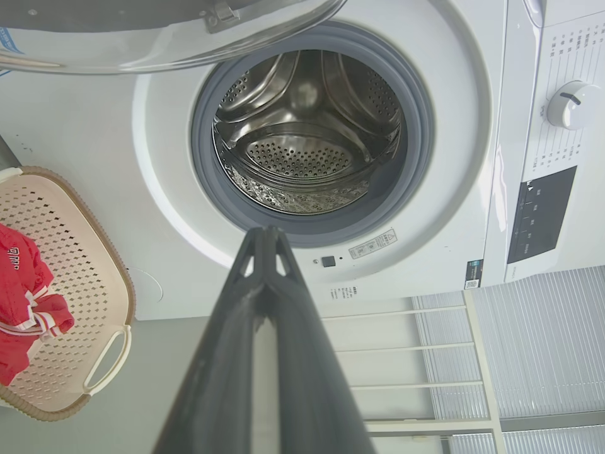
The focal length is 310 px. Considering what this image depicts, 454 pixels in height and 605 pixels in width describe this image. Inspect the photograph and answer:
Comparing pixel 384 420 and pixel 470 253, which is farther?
pixel 384 420

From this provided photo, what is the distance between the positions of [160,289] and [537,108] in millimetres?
682

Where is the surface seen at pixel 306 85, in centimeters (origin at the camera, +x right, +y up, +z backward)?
(0.9, 34.8, -75.8)

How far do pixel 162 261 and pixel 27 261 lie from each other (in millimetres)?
209

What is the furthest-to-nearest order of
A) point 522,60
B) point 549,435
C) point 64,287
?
point 549,435, point 64,287, point 522,60

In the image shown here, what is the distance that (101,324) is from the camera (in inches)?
19.51

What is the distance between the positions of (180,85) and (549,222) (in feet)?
1.95

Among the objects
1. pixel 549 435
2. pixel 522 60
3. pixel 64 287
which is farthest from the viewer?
pixel 549 435

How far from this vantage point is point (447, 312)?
2.10m

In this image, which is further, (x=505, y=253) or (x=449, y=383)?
(x=449, y=383)

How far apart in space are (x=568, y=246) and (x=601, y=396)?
210.4 cm

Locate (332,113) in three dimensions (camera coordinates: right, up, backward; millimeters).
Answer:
(74, 290, -793)

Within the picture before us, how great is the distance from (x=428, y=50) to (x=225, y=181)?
1.106 ft

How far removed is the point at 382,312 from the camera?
2054mm

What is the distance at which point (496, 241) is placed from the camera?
522mm

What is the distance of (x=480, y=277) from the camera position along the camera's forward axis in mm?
568

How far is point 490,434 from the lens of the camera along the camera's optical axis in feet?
6.45

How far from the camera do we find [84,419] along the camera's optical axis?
21.37 inches

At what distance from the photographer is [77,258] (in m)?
0.49

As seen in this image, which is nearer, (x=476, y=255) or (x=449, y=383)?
(x=476, y=255)

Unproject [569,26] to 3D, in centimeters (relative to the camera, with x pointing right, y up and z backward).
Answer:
(30.1, 22.5, -35.6)

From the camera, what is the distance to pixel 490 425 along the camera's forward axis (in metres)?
1.93

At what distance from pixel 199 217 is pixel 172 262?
118 millimetres
